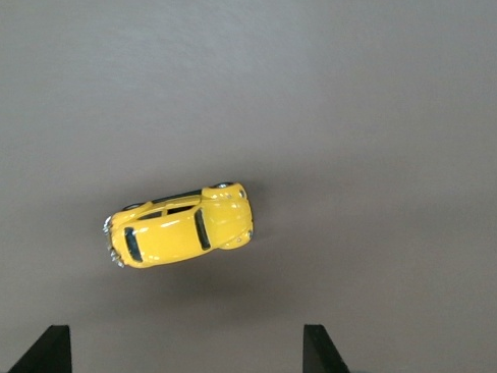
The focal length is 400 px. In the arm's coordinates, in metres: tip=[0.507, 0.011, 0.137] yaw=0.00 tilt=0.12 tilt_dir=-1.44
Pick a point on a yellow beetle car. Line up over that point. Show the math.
Yellow beetle car: at (181, 229)
Going straight down, the gripper lands at: (195, 238)
Error right in the image: about -0.009 m
Error up in the image: about 0.007 m
Image right, in the arm's axes = (cos(yaw), sin(yaw)) = (cos(0.00), sin(0.00)) = (1.000, 0.000)
Image up, in the arm's axes = (-sin(yaw), cos(yaw)) = (0.000, 1.000)
Move = error right * image right + error up * image up = -0.009 * (1.000, 0.000) + 0.007 * (0.000, 1.000) = (-0.009, 0.007) m
Target = tip + move = (0.507, 0.011) + (-0.009, 0.007) = (0.498, 0.018) m
Distance to move = sqrt((-0.009)^2 + 0.007^2) = 0.011 m
Lined up already (within 0.02 m)? 0.011 < 0.02, so yes
